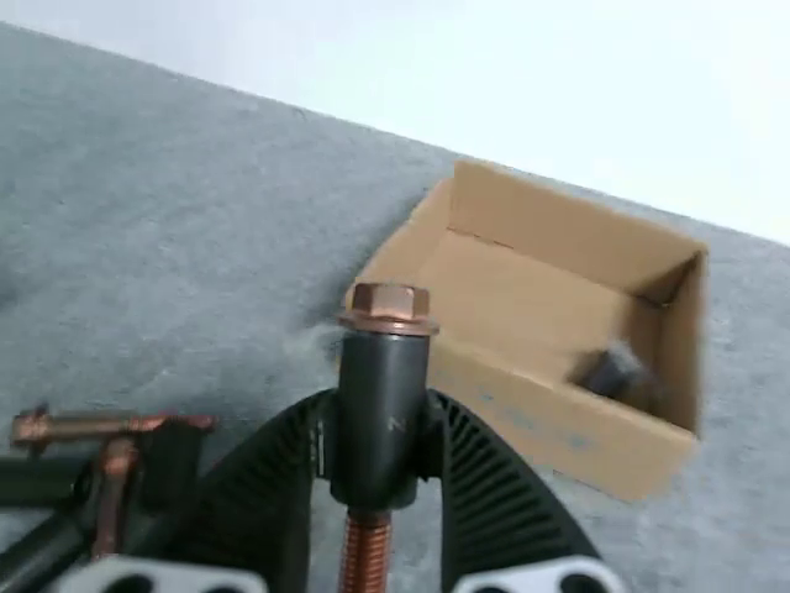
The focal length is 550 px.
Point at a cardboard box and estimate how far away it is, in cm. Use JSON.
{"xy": [538, 274], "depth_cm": 35.9}
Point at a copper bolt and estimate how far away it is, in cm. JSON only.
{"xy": [365, 549], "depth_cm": 11.0}
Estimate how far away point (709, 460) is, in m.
0.266
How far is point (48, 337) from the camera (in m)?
0.268
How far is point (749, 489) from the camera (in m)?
0.257
